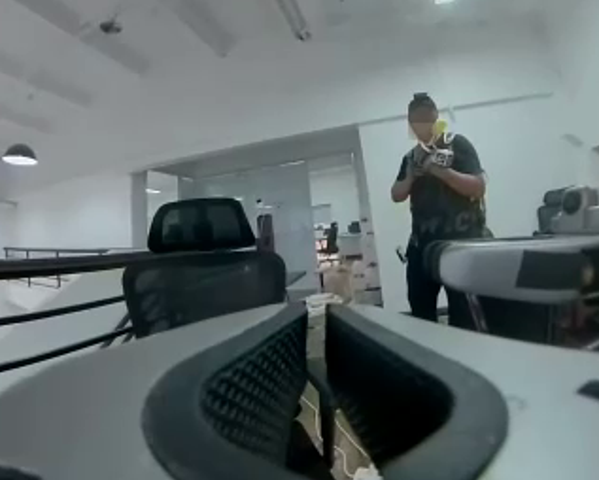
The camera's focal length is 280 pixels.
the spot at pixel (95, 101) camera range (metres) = 4.1
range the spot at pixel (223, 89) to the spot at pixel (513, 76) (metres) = 3.6
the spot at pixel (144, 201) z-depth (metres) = 4.5
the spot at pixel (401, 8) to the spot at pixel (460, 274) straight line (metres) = 3.7
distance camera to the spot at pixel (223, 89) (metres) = 3.3
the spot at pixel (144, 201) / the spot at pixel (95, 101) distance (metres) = 2.1
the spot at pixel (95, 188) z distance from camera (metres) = 4.3
